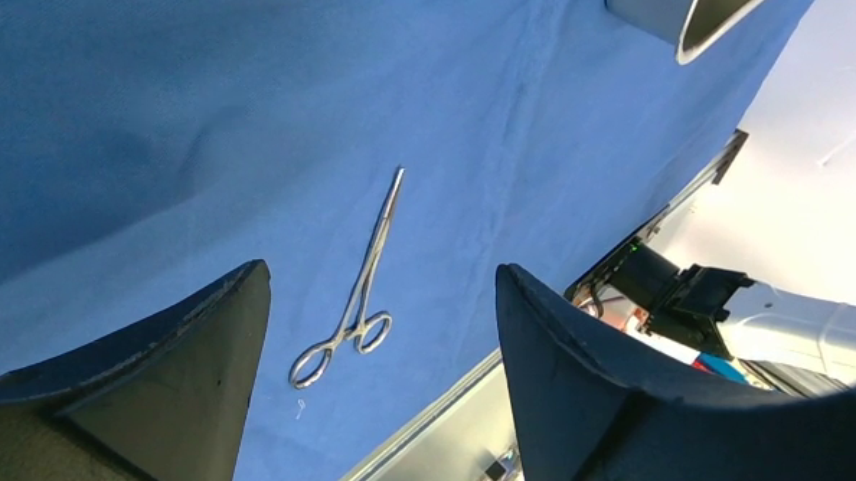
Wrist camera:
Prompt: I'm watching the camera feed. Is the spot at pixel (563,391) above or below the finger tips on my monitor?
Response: below

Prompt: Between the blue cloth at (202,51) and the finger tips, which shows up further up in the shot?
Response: the blue cloth at (202,51)

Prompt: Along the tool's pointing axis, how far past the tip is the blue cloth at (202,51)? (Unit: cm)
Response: 3.7

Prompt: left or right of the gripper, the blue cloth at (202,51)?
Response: left

